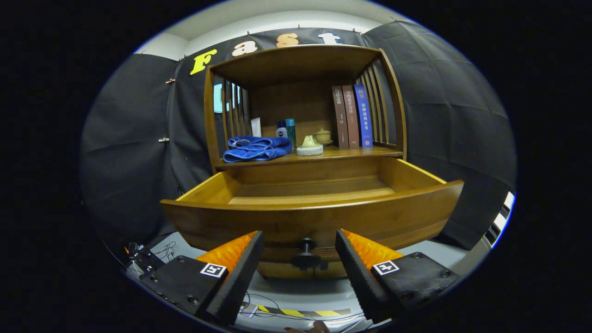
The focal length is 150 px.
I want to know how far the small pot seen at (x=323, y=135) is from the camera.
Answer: 58.2 cm or so.
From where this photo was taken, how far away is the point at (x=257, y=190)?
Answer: Approximately 48.1 cm.
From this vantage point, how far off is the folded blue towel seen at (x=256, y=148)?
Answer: About 42.0 cm from the camera.
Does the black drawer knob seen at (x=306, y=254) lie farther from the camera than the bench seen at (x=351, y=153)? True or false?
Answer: false
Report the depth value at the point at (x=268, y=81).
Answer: The camera is 55.6 cm from the point at (x=268, y=81).
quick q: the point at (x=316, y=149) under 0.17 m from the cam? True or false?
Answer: false
